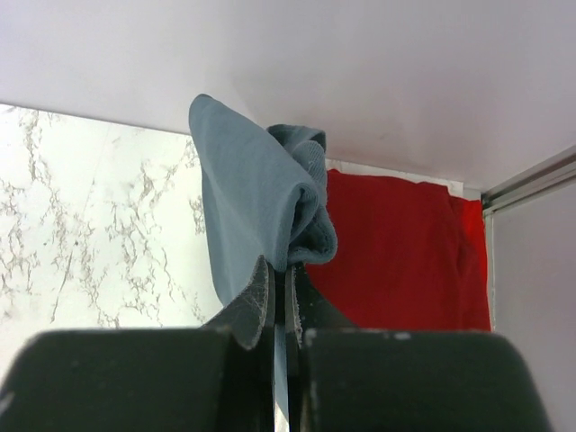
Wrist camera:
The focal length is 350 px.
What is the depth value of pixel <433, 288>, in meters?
About 0.411 meters.

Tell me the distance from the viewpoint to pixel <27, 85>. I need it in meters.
0.436 meters.

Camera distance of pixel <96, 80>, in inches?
It's roughly 15.9 inches from the lens.

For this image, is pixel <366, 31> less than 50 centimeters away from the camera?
yes

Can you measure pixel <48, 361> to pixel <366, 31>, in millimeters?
Around 315 millimeters, point to point.

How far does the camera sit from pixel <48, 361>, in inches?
Depth: 1.3 inches.

